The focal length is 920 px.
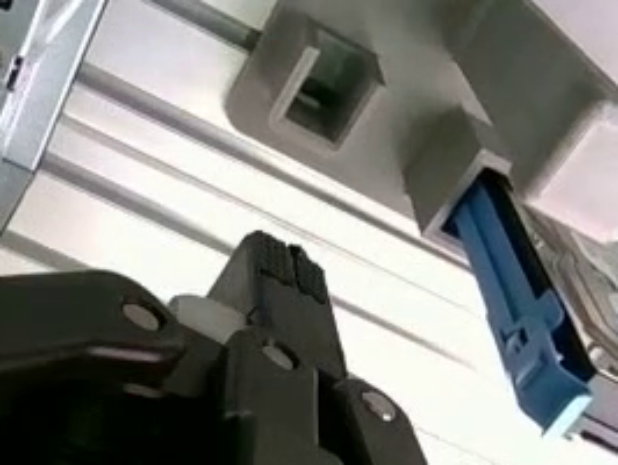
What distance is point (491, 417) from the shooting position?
1.409ft

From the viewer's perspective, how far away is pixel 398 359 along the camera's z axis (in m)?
0.415

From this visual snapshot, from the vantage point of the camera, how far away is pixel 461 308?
15.94 inches

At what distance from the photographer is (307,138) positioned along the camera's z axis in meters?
0.321

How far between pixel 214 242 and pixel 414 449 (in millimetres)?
271

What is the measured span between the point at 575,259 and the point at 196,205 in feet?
0.511

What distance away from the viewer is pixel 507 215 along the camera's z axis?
0.313 m

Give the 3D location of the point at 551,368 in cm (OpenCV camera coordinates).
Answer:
(6.0, 3.4, 23.1)

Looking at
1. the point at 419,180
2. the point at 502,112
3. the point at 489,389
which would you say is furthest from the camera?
the point at 489,389

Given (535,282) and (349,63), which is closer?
(535,282)

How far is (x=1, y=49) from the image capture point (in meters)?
0.174

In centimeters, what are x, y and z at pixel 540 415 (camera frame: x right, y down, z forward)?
(5.7, 4.6, 23.0)

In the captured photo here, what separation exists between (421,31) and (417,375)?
0.154 meters

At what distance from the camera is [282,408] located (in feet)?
0.367

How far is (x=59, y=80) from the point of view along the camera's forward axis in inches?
13.50

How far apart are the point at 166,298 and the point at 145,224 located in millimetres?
36

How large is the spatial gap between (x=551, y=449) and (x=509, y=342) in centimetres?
20.3

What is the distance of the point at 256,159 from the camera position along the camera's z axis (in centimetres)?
37.2

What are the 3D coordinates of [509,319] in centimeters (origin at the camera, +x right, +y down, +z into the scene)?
(5.6, 2.5, 26.6)

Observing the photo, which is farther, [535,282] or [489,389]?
[489,389]

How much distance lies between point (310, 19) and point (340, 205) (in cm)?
7.7

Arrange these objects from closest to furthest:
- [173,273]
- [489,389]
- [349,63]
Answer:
[349,63] < [173,273] < [489,389]

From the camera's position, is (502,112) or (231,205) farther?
(231,205)
